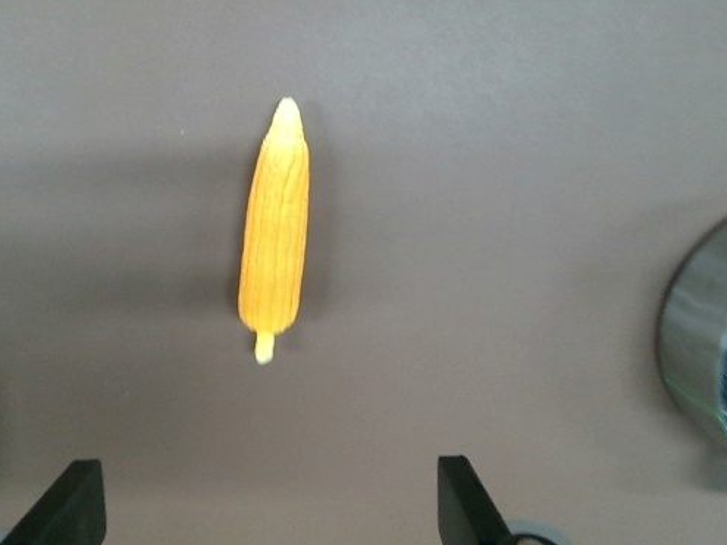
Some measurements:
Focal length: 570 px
(1) Tell me the along-axis distance from the gripper's tips to the corn located at <275, 219>. Report lengths in cm.
Solution: The corn located at <275, 219> is 26.9 centimeters ahead.
(2) Sighting down the gripper, is the corn located at <275, 219> within 2.6 centimeters of that line?
Solution: no
